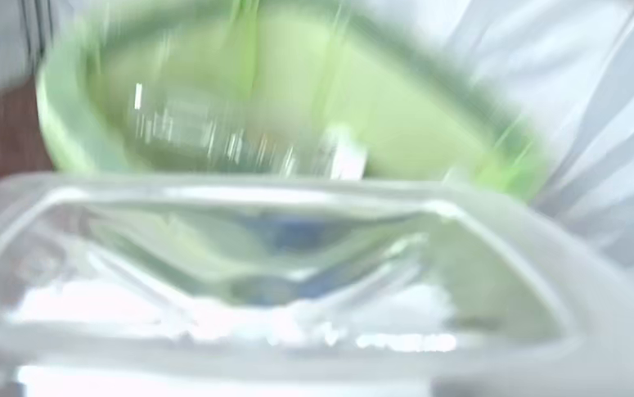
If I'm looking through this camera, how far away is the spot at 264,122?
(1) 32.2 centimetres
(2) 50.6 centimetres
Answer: (2)
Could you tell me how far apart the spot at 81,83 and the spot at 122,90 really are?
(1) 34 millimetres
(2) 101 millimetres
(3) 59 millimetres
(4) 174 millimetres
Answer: (3)
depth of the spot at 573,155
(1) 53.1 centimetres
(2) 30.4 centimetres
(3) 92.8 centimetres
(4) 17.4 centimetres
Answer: (1)
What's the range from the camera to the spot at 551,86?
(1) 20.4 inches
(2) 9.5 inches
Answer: (1)
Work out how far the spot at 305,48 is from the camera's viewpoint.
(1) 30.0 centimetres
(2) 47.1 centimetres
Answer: (2)
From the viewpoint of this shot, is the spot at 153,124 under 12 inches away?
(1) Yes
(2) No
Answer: (2)
